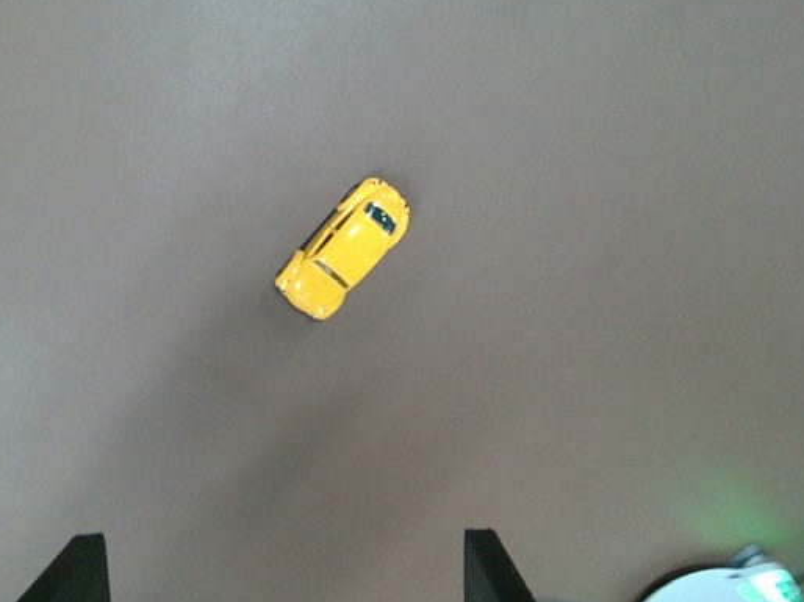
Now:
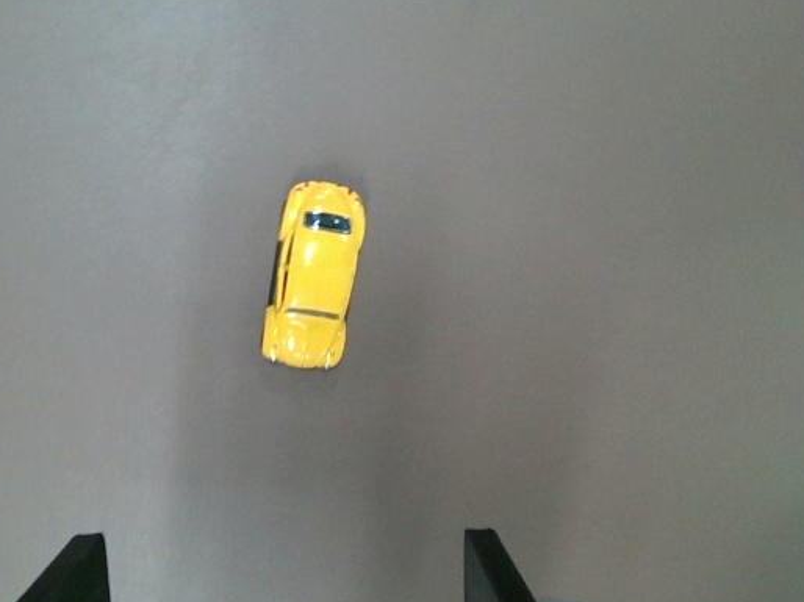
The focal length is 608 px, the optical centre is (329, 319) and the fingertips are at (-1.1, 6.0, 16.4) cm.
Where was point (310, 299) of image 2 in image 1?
[336, 263]
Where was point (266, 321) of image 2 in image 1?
[293, 259]
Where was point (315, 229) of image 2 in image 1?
[368, 216]
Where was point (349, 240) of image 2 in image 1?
[387, 238]
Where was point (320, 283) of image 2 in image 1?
[350, 256]
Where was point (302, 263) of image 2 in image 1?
[346, 235]
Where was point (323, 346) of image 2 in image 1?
[321, 301]
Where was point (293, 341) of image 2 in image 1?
[301, 284]
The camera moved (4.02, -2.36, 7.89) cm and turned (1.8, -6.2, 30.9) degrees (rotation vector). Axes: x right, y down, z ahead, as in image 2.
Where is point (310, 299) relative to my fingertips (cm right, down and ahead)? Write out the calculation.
In image 1: (336, 263)
Lens distortion: small
Without the rotation = (336, 263) rotated by (-1.8, 6.2, -30.9) degrees = (374, 268)
Disparity in x = 374 - 310 = 64 px
Pixels from centre = 374 - 329 = 45 px
Depth = (focal length * move right - pixels from centre * move ahead) / disparity = (608 * 4.02 - 45 * 7.89) / 64 = (2444.16 - 355.05) / 64 = 2089.11 / 64 = 32.6 cm
Right of the camera = (x - centre x) * depth / focal length = (310 - 329) * 32.6 / 608 = -1.0 cm
Down from the camera = (y - centre y) * depth / focal length = (299 - 319) * 32.6 / 608 = -1.1 cm
Offset = (right, down, depth) - fingertips = (-1.0, -1.1, 32.6) - (-1.1, 6.0, 16.4) = (0.1, -7.1, 16.2) cm
Between the fingers? no
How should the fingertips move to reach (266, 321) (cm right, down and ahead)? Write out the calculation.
In image 1: (293, 259)
Lens distortion: small
Without the rotation = (293, 259) rotated by (-1.8, 6.2, -30.9) degrees = (335, 287)
Disparity in x = 335 - 266 = 69 px
Pixels from centre = 335 - 329 = 6 px
Depth = (focal length * move right - pixels from centre * move ahead) / disparity = (608 * 4.02 - 6 * 7.89) / 69 = (2444.16 - 47.34) / 69 = 2396.82 / 69 = 34.7 cm
Right of the camera = (x - centre x) * depth / focal length = (266 - 329) * 34.7 / 608 = -3.6 cm
Down from the camera = (y - centre y) * depth / focal length = (321 - 319) * 34.7 / 608 = 0.1 cm
Offset = (right, down, depth) - fingertips = (-3.6, 0.1, 34.7) - (-1.1, 6.0, 16.4) = (-2.5, -5.9, 18.3) cm
Between the fingers? no
